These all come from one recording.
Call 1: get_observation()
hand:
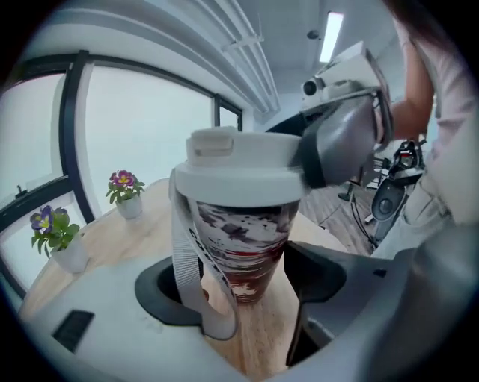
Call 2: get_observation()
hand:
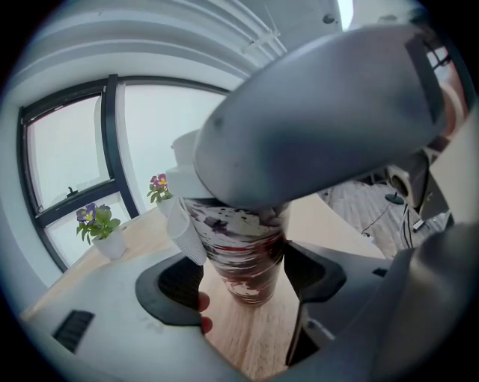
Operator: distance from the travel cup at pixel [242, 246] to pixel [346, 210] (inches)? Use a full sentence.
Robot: Between the travel cup at pixel [242, 246] and pixel [346, 210], the distance is 85.1 in.
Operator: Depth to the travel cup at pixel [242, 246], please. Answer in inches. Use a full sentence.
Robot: The estimated depth of the travel cup at pixel [242, 246] from the camera is 2.6 in.
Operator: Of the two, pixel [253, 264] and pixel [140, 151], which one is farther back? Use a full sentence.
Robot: Of the pair pixel [253, 264] and pixel [140, 151], the one farther out is pixel [140, 151].
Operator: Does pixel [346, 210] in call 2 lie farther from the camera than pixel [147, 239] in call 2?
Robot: yes
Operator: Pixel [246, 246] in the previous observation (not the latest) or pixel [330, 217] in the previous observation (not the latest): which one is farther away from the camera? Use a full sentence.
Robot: Of pixel [246, 246] in the previous observation (not the latest) and pixel [330, 217] in the previous observation (not the latest), the more remote from the camera is pixel [330, 217] in the previous observation (not the latest).
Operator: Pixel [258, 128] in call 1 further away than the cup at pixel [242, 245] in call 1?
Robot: yes
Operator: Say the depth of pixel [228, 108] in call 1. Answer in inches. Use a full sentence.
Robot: Pixel [228, 108] in call 1 has a depth from the camera of 69.0 in.
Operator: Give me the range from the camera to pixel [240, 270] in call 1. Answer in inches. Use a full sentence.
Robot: Along the camera's viewing axis, pixel [240, 270] in call 1 is 3.1 in out.
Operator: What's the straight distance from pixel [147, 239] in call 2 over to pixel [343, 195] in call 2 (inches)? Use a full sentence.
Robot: A string stretched from pixel [147, 239] in call 2 to pixel [343, 195] in call 2 would measure 110.9 in.
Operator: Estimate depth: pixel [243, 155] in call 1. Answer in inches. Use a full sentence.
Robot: In camera coordinates, pixel [243, 155] in call 1 has a depth of 1.9 in.
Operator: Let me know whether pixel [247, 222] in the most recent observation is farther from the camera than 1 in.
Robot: yes
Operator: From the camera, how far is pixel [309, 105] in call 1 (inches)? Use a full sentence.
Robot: From where the picture was taken, pixel [309, 105] in call 1 is about 4.1 in away.
